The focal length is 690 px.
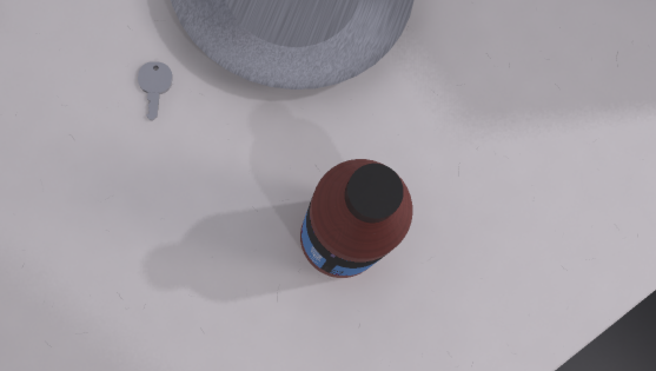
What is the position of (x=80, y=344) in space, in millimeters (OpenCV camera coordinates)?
(-168, 108, 469)

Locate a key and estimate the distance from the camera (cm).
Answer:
(154, 84), 51.5 cm

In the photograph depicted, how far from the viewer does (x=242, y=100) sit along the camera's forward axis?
0.523 m

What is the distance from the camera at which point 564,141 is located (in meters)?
0.543

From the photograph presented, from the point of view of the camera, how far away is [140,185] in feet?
1.639

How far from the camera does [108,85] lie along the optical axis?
515mm

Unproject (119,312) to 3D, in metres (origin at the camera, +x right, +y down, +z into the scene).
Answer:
(-0.143, 0.088, 0.477)

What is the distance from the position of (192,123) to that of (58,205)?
111 mm

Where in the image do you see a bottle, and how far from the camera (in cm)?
(355, 218), 37.9 cm

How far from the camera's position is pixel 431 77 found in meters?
0.544

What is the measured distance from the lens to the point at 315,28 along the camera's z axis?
0.539 meters

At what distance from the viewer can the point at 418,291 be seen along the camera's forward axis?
19.77 inches

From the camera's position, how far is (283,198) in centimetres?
50.8

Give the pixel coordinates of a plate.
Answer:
(292, 1)
